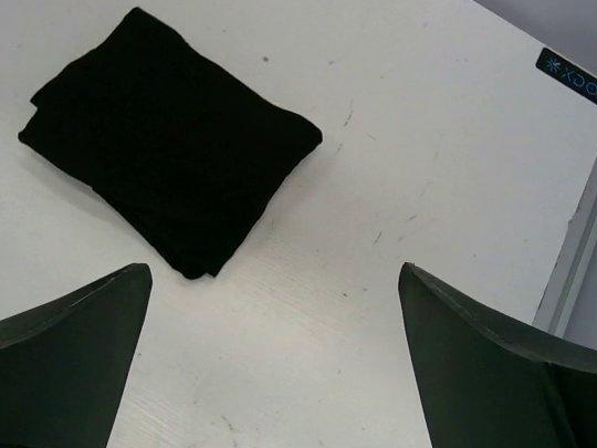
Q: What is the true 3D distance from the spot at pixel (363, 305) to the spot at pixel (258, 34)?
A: Approximately 316 mm
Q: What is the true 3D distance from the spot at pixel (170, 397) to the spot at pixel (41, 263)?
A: Approximately 173 mm
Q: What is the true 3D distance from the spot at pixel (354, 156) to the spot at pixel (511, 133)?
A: Approximately 194 mm
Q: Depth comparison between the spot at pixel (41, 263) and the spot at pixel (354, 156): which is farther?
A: The spot at pixel (354, 156)
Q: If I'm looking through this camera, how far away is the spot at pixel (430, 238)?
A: Approximately 461 mm
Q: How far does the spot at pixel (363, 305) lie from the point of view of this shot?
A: Approximately 435 mm
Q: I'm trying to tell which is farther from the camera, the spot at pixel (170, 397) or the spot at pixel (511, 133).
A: The spot at pixel (511, 133)
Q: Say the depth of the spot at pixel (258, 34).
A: Approximately 481 mm
